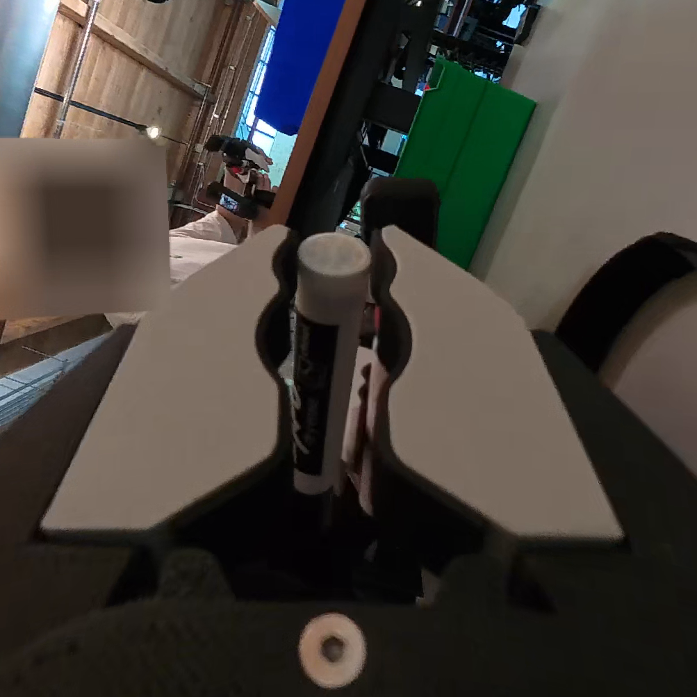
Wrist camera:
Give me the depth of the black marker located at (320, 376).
Approx. 150 mm
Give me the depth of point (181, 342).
Approx. 92 mm
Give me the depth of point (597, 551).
Approx. 69 mm
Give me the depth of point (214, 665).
Approx. 54 mm
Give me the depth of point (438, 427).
Approx. 81 mm
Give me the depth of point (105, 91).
Approx. 4525 mm
